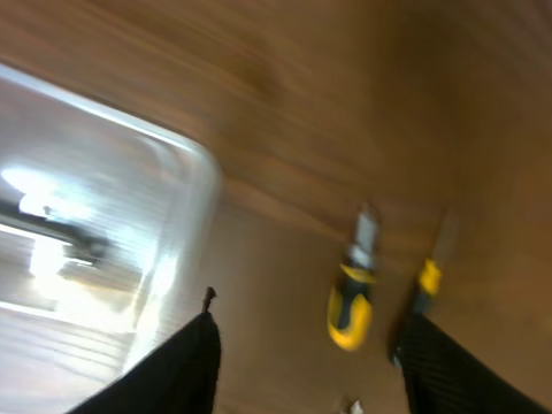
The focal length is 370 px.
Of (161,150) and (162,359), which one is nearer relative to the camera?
(162,359)

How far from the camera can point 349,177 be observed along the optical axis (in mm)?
305

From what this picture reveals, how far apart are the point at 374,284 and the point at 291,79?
189 millimetres

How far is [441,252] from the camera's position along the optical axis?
333mm

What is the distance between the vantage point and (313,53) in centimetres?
27.8

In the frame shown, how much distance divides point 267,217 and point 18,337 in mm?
206

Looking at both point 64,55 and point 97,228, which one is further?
point 97,228

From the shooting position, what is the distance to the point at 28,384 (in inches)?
12.03

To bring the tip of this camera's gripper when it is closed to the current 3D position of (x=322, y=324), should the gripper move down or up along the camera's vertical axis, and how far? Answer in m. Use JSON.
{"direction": "down", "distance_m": 0.071}

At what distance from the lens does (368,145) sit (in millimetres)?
301

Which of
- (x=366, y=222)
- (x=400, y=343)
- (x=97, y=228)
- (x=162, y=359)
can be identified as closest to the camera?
(x=162, y=359)

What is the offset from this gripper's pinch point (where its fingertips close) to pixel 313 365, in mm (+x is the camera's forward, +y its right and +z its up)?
(245, 27, -110)

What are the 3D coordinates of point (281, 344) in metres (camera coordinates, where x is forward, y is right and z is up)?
(0.330, 0.005, -0.121)

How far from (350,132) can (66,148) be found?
207 millimetres

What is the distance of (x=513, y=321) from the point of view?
1.194 ft

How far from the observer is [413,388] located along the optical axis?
8.4 cm

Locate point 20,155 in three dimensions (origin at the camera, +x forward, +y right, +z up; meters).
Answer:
(0.267, -0.173, 0.035)

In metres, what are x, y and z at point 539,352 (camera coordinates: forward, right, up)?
(0.379, 0.287, -0.158)

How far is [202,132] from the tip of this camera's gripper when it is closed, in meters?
0.216

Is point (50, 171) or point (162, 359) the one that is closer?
point (162, 359)

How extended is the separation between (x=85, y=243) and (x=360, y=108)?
233mm

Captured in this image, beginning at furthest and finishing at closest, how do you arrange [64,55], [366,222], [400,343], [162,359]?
1. [400,343]
2. [366,222]
3. [64,55]
4. [162,359]

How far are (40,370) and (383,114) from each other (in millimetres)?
337

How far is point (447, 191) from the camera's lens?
320 mm

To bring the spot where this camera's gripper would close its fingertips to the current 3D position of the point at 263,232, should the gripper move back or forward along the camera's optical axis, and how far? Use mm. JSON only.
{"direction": "forward", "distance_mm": 210}

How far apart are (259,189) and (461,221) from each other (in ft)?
0.617

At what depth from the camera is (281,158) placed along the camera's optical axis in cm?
29.3
